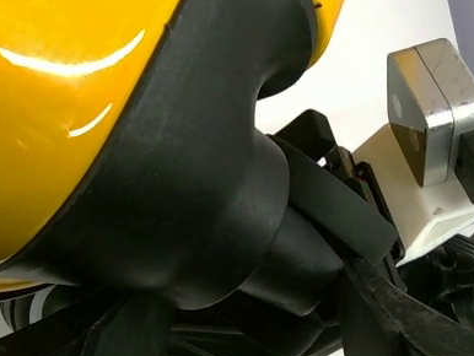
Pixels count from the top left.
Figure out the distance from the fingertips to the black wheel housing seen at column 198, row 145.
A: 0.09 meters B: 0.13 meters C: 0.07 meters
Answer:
C
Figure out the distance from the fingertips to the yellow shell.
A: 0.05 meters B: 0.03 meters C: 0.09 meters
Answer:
C
